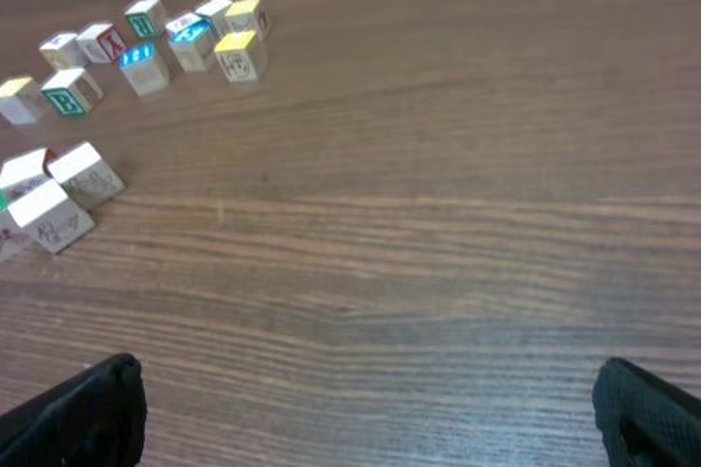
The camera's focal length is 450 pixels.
Measured side to side, is the blue-edged cube @ x=142, y=67 larger than 2 centimeters? Yes or no?
Yes.
depth from camera for the blue-edged cube @ x=142, y=67
I need it in centimetres. Tell me briefly.
Roughly 39.8 centimeters from the viewpoint.
